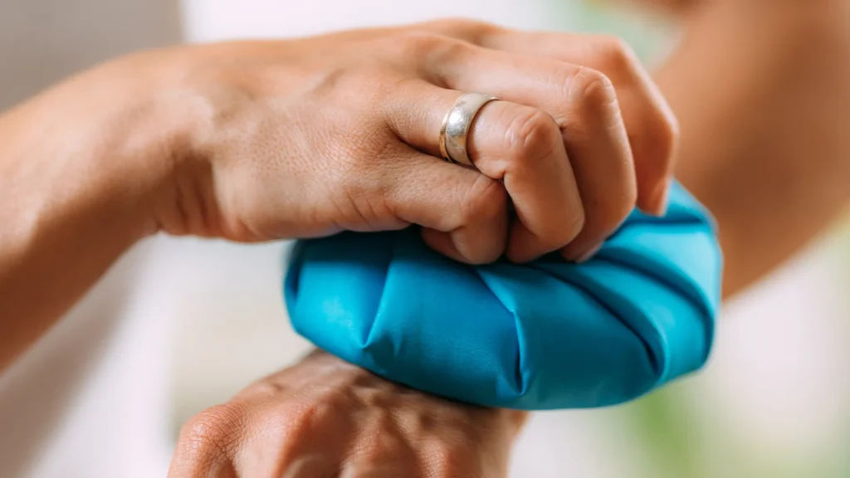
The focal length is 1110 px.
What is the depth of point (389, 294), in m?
0.33
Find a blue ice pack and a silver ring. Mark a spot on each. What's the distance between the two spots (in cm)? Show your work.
Blue ice pack: at (519, 314), depth ~ 32.9 cm
Silver ring: at (461, 127), depth ~ 31.5 cm
Offset across the image ~ 5.7 cm
Depth offset = 32.9 - 31.5 = 1.4 cm
Total distance = sqrt(offset across the image**2 + depth offset**2) = sqrt(5.7**2 + 1.4**2) = 5.9 cm
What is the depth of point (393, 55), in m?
0.34
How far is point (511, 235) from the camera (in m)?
0.34
